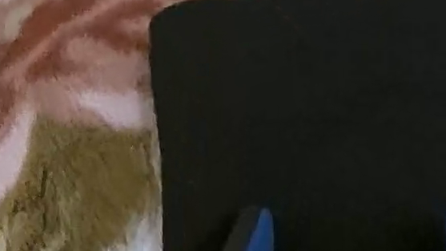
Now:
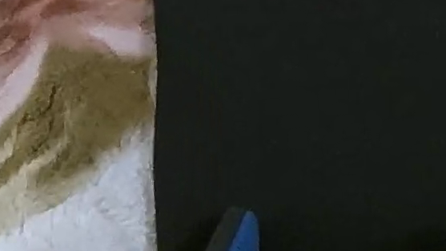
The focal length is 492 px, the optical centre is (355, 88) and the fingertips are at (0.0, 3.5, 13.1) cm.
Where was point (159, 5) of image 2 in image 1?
[155, 64]
